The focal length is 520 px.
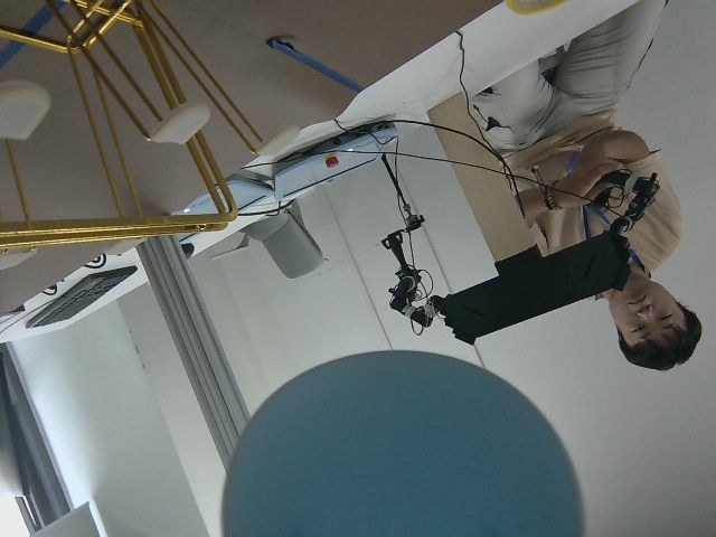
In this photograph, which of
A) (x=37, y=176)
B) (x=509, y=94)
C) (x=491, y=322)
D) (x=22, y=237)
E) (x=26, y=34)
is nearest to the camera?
(x=22, y=237)

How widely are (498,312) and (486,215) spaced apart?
229 millimetres

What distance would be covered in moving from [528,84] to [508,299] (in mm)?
570

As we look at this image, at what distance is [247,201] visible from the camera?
1.209m

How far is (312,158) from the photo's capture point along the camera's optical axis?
1.097m

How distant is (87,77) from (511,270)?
0.984 meters

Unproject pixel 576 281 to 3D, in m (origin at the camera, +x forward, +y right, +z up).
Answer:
(1.149, 0.484, -0.024)

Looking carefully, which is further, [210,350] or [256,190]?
[256,190]

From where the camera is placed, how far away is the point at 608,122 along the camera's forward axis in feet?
4.949

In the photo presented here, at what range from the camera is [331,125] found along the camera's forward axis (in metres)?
1.038

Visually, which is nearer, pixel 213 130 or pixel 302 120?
pixel 213 130

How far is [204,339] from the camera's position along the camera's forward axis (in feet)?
2.581

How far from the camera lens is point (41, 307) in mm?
1427

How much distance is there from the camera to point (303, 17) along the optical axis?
45.1cm

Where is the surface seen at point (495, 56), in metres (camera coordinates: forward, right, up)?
(1.057, 0.279, 0.436)

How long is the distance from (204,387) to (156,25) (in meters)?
0.561

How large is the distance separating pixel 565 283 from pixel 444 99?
0.501 meters

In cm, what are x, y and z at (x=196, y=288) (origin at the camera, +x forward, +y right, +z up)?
(80.2, -24.9, -2.7)

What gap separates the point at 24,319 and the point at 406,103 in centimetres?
123.6

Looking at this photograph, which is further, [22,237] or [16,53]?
[16,53]

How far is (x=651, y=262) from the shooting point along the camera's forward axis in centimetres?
160.4

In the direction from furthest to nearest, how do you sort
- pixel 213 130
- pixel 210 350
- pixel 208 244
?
1. pixel 208 244
2. pixel 210 350
3. pixel 213 130

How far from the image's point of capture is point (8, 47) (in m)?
0.342
